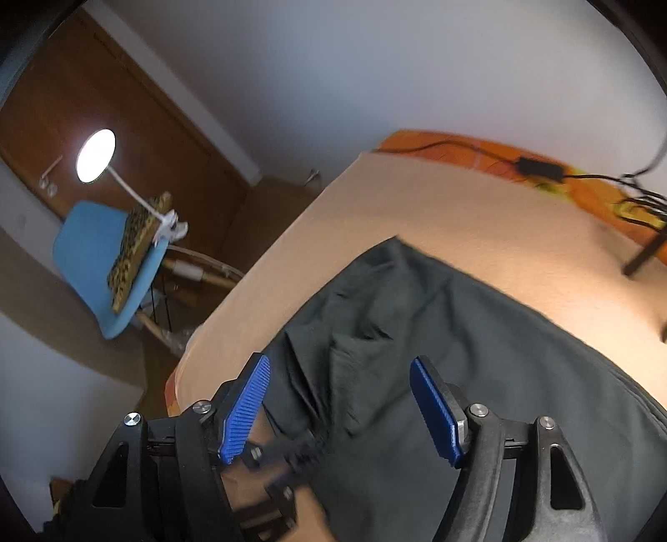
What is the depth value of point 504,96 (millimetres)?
Roughly 205mm.
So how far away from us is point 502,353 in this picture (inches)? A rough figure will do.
Roughly 6in.
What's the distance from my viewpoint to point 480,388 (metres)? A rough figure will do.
Roughly 0.15m.
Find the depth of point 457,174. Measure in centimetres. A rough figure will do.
Roughly 25cm.
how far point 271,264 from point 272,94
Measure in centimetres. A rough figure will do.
Roughly 58cm.
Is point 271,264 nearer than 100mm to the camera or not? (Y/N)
N.
